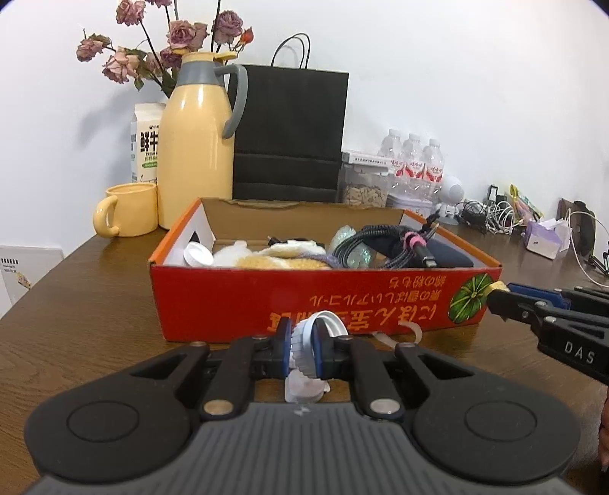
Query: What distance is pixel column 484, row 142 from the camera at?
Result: I'd estimate 28.6 inches.
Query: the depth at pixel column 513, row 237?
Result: Somewhere near 27.4 inches.
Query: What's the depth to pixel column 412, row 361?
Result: About 3.1 inches.
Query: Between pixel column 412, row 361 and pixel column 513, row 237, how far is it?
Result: I get 34.3 inches.
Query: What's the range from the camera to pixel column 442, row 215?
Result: Around 29.6 inches.
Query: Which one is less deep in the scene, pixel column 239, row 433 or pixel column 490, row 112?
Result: It looks like pixel column 239, row 433 is nearer.
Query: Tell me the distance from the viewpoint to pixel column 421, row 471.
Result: I'd say 1.5 inches.
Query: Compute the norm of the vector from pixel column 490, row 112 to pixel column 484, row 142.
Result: ~4.3 inches
